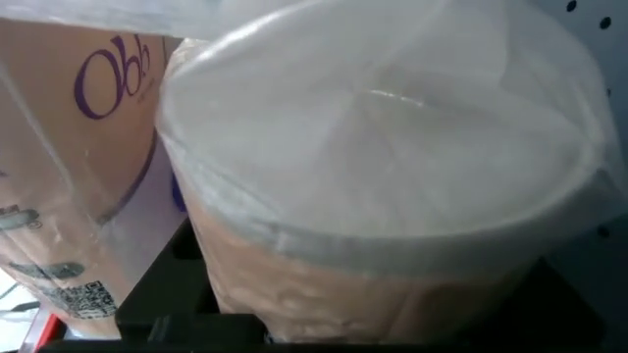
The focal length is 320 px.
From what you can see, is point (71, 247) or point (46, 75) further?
point (71, 247)

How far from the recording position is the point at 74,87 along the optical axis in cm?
10.2

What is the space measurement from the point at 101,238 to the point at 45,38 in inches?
3.22

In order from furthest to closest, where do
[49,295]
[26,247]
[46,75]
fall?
[49,295]
[26,247]
[46,75]

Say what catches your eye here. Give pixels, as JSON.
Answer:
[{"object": "pack", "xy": [373, 176]}]

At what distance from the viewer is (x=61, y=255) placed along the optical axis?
0.13m

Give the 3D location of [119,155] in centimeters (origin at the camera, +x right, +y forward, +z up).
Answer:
(-7.9, 12.9, 0.8)

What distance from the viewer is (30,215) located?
11.0cm

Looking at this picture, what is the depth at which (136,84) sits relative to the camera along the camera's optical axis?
0.13 metres

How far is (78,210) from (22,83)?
51 mm

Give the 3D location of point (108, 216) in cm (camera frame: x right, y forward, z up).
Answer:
(-8.7, 13.4, -1.7)

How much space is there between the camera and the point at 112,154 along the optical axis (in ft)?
0.41

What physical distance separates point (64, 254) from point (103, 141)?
52 mm

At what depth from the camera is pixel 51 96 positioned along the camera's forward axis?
0.319ft

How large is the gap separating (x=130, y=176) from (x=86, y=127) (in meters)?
0.03

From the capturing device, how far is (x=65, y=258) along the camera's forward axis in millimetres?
131

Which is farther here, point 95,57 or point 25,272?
point 25,272

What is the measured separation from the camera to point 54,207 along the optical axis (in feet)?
0.37
